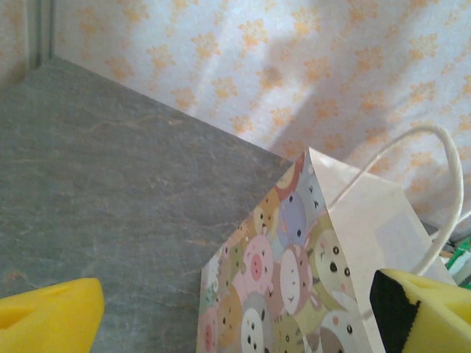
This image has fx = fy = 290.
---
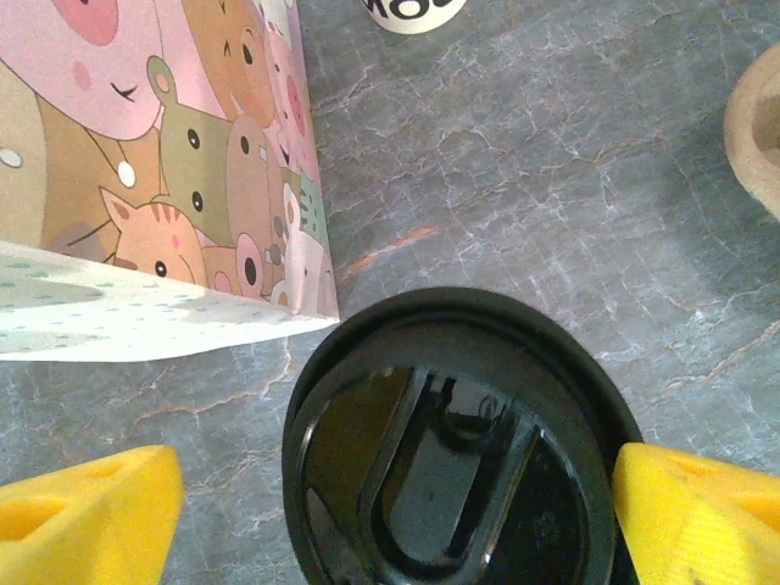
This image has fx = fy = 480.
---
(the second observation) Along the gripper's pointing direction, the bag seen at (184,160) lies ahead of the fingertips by 5.9 centimeters.
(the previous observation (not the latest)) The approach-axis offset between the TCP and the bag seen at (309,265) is 9.8 centimeters.
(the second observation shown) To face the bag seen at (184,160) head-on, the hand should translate 5.6 centimeters left and 4.8 centimeters up.
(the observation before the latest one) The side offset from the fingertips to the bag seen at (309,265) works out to 5.5 centimeters right.
